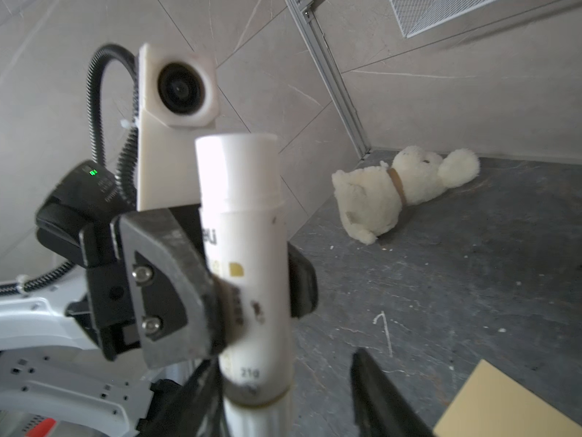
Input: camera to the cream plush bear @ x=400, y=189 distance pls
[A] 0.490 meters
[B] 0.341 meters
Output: A
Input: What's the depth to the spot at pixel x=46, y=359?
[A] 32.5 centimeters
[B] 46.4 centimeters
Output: A
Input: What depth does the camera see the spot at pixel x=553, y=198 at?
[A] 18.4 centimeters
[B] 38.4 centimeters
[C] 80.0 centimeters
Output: B
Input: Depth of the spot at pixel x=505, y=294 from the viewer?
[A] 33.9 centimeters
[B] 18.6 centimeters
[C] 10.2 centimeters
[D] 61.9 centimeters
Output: A
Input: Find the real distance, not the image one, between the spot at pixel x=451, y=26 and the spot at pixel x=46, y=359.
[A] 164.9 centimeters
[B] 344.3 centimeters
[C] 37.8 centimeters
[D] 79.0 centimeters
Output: D
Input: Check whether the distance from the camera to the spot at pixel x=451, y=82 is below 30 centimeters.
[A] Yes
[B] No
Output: B
